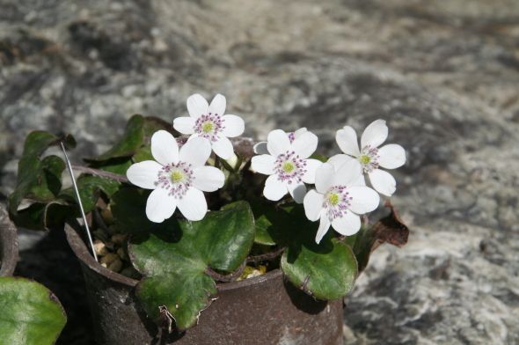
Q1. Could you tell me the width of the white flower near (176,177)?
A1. Around 3.0 centimeters across.

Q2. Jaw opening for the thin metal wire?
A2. Approximately 0.1 centimeters.

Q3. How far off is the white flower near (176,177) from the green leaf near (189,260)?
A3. My estimate is 3.3 centimeters.

